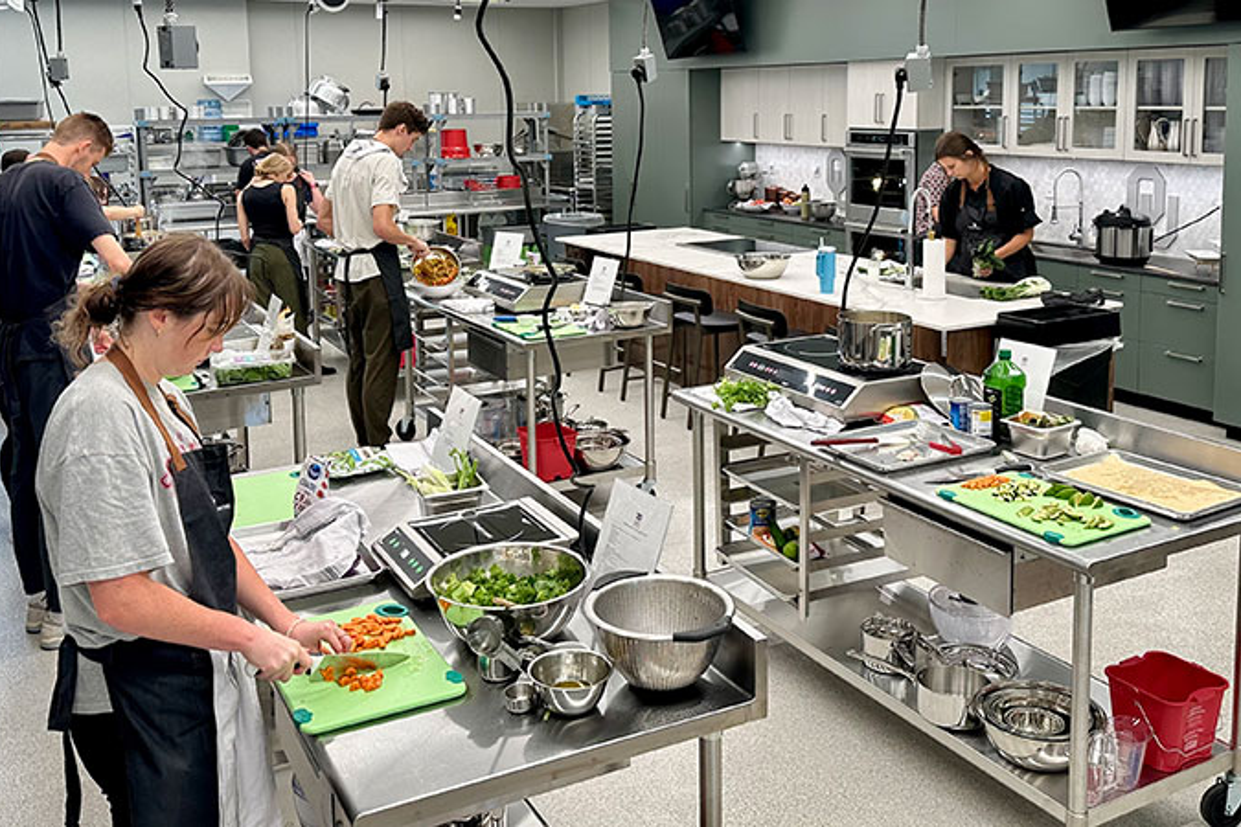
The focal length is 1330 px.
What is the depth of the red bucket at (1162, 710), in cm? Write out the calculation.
Edge pixels: (1107, 684), (1229, 684)
Physical size: about 27.9 cm
Size in the image = 1229 - 1107 = 122 px
Depth = focal length * physical size / size in the image = 1330 * 27.9 / 122 = 304.2 cm
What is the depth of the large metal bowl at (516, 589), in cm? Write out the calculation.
Edge pixels: (424, 582), (588, 581)
Physical size: about 28.8 cm
Size in the image = sqrt((588 - 424)^2 + (582 - 581)^2) = 164 px
Depth = focal length * physical size / size in the image = 1330 * 28.8 / 164 = 233.6 cm
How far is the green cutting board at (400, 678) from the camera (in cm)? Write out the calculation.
Edge pixels: (279, 693), (438, 650)
Physical size: about 25.7 cm
Size in the image = sqrt((438 - 279)^2 + (693 - 650)^2) = 165 px
Depth = focal length * physical size / size in the image = 1330 * 25.7 / 165 = 207.2 cm
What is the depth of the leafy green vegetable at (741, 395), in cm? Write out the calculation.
Edge pixels: (714, 391), (775, 391)
Physical size: about 18.5 cm
Size in the image = 775 - 714 = 61 px
Depth = focal length * physical size / size in the image = 1330 * 18.5 / 61 = 403.4 cm
